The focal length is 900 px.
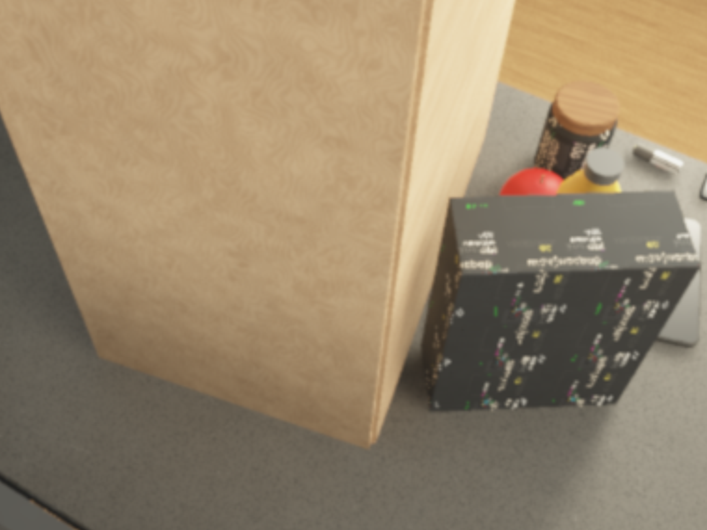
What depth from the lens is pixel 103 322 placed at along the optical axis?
0.740m

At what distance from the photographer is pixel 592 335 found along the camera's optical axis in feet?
2.261

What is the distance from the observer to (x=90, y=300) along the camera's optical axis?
2.346ft

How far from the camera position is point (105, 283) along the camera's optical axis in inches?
26.89

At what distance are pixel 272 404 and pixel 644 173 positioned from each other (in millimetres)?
469

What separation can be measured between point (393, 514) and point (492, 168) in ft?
1.273

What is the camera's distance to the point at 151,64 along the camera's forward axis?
46.6 cm

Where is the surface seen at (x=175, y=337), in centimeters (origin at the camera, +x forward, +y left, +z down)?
(71.6, 14.2, 5.8)

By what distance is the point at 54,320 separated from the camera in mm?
821

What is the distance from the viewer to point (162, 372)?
0.781 metres

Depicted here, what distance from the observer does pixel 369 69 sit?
1.375 feet

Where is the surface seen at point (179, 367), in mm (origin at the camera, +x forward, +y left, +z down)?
(759, 147, 87)

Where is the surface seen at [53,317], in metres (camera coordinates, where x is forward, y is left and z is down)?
(0.823, 0.277, 0.048)

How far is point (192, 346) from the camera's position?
0.719 metres

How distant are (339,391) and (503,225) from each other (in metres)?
0.180
